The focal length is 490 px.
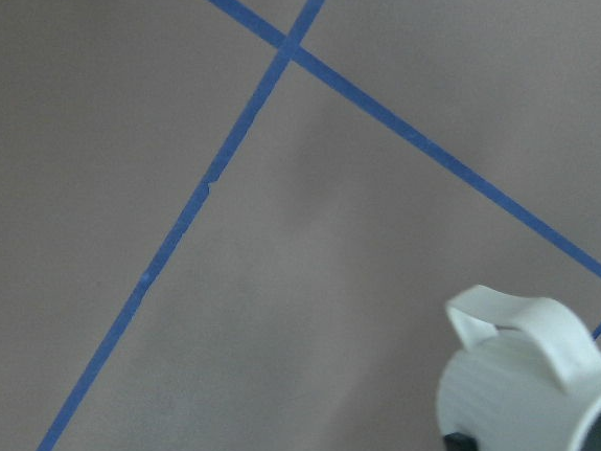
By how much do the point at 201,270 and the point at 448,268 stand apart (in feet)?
0.654

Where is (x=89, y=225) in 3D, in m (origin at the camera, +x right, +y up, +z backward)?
(-0.140, 0.000, -0.321)

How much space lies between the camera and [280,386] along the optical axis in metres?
0.403

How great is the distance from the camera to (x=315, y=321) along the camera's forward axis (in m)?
0.389

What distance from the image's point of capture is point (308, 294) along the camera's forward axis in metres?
0.379

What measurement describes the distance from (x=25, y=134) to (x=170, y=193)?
0.093 metres

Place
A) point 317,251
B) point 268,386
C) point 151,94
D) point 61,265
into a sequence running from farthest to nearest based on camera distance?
point 268,386 > point 317,251 > point 61,265 > point 151,94

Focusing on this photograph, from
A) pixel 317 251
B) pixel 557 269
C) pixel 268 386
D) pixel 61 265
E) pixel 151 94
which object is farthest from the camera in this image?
pixel 557 269

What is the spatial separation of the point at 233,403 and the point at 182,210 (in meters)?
0.171

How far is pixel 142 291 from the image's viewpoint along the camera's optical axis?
0.346 metres

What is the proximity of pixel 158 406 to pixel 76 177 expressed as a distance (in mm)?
191

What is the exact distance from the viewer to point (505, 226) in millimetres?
398

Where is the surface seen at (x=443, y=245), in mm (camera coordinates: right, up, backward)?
(115, -16, -391)

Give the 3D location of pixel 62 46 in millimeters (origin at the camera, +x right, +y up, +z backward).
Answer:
(-139, 104, -282)

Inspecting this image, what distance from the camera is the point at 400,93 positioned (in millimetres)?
338

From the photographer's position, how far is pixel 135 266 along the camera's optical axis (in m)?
0.338

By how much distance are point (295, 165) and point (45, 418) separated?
26.7 cm

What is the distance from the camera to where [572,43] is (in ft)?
1.160

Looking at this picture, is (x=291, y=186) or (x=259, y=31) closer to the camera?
(x=259, y=31)

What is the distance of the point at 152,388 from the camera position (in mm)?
376

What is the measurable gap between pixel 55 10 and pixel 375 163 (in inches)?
8.77

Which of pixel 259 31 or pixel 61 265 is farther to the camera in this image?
pixel 61 265

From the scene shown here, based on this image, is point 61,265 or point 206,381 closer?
point 61,265
